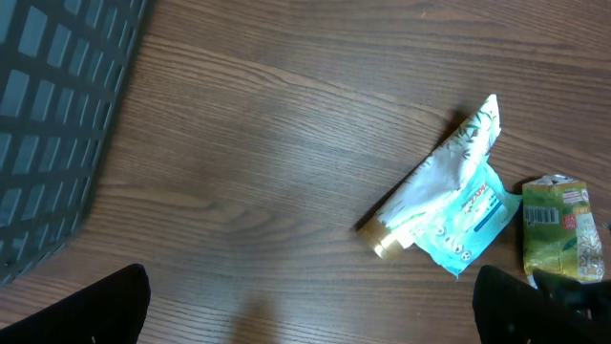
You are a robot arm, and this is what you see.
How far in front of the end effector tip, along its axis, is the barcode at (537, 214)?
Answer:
22.9 cm.
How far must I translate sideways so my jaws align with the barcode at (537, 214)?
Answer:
26.9 cm to the right.
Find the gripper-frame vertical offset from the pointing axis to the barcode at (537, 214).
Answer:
12.8 cm down.
